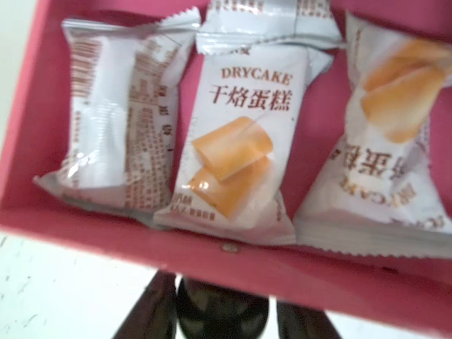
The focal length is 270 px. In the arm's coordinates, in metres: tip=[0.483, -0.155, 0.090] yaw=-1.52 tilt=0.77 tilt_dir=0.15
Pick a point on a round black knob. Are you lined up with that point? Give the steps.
Round black knob: at (219, 332)
Where the gripper would land if lowered straight down: (227, 281)
Error right in the image ≈ 0.000 m
Error up in the image ≈ -0.007 m
Image right, in the arm's axes = (cos(yaw), sin(yaw)) = (cos(-1.52), sin(-1.52)) = (0.051, -0.999)
Image up, in the arm's axes = (-sin(yaw), cos(yaw)) = (0.999, 0.051)
Move = error right · image right + error up · image up = 0.000 · (0.051, -0.999) + (-0.007) · (0.999, 0.051) = (-0.007, 0.000) m
Target = tip + move = (0.483, -0.155) + (-0.007, 0.000) = (0.476, -0.155) m
Length of the move = √((-0.007)² + 0.000²) = 0.007 m
Lined up (within 0.02 m)? 0.007 < 0.02, so yes
